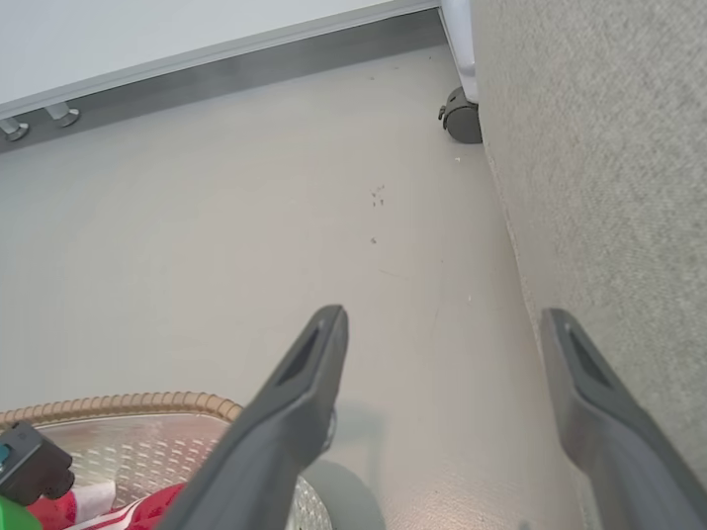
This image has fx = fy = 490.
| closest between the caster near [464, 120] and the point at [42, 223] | caster near [464, 120] |
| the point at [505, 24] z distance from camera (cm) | 22.6 |
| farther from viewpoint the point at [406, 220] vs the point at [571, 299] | point at [406, 220] |
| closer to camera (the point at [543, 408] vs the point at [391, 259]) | point at [543, 408] |
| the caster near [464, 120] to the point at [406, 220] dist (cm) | 13.1 |
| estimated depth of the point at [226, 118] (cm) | 69.5 |
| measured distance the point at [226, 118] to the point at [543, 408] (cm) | 55.6 |
